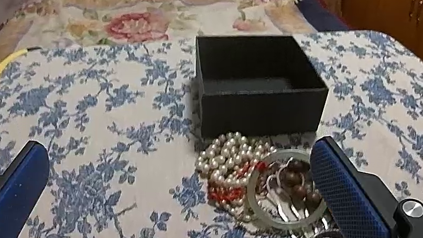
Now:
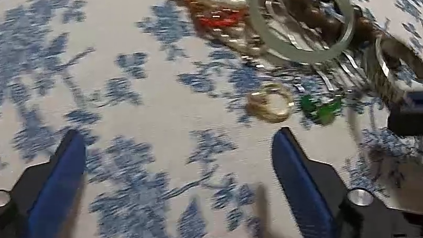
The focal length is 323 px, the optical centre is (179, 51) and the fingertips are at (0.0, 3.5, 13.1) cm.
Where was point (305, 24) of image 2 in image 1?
[293, 196]
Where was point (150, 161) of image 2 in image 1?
out of view
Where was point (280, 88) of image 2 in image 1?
out of view
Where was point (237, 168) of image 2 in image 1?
out of view
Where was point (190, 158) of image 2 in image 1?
out of view
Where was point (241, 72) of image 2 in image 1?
[232, 232]
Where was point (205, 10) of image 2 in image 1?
[217, 186]
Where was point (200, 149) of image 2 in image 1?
out of view
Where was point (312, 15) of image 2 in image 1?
[298, 191]
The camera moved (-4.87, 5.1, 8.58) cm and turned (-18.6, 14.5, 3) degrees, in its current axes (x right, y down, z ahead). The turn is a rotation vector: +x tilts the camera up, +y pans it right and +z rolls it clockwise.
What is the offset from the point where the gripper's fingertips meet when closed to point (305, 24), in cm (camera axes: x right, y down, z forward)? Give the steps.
Same point in image 1: (293, 196)
Lens distortion: too large to triangulate
Depth ~ 20.2 cm
Right of the camera ~ 8.3 cm
Down from the camera ~ -1.7 cm
From the fingertips = (right, down, depth) - fingertips = (8.3, -1.7, 20.2) - (0.0, 3.5, 13.1) = (8.3, -5.2, 7.1) cm
Would closing now pinch that exact spot? no
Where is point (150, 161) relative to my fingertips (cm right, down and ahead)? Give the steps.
Same point in image 1: out of view, so can't triangulate
Depth ~ 13.3 cm
Right of the camera ~ -1.3 cm
Down from the camera ~ 4.7 cm
From the fingertips = (right, down, depth) - fingertips = (-1.3, 4.7, 13.3) - (0.0, 3.5, 13.1) = (-1.3, 1.2, 0.2) cm
Would closing now pinch that exact spot? maybe
